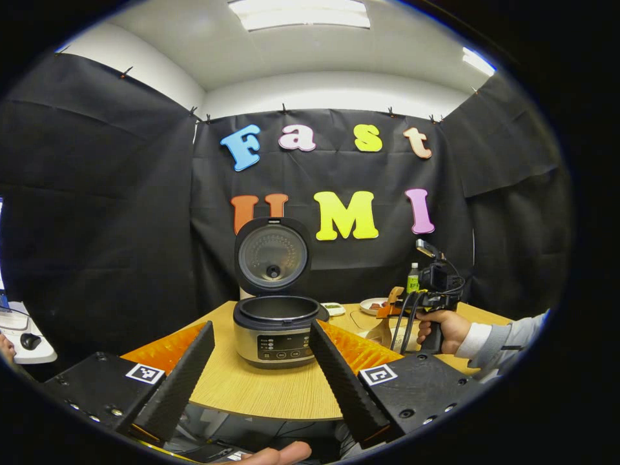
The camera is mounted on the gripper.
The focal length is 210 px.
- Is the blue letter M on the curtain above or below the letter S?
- The letter M is yellow, not blue, and it is below the letter S.
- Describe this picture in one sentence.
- A fisheye view past two gripper jaws shows an open rice cooker on a wooden table, with colourful letters on a black curtain behind it and a person's hand holding a device on the right.
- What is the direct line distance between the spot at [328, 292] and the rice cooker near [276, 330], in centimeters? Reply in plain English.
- I'd say 72.1 centimeters.
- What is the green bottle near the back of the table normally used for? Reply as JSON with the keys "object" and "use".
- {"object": "bottle", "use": "holding a drink"}
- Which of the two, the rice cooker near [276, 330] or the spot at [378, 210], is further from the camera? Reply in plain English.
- It's the spot at [378, 210].
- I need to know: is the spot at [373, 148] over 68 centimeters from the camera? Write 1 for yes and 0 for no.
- 1
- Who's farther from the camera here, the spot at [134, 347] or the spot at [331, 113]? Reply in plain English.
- I'd go with the spot at [331, 113].
